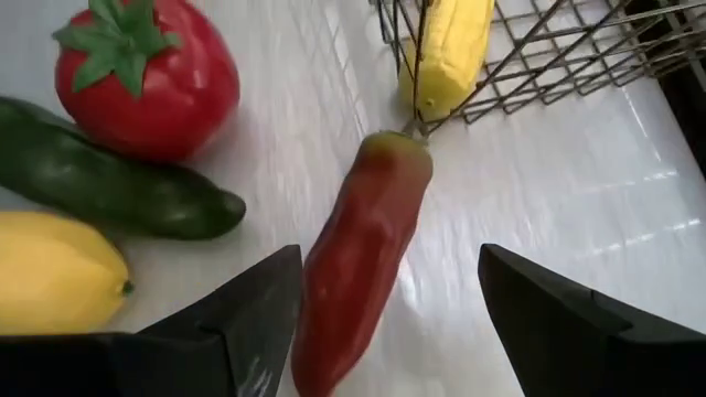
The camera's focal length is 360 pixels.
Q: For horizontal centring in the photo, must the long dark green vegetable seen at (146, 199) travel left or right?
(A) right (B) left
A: A
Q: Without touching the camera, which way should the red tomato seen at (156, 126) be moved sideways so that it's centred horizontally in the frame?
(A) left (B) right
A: B
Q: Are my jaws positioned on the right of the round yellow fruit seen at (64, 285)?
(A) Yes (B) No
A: A
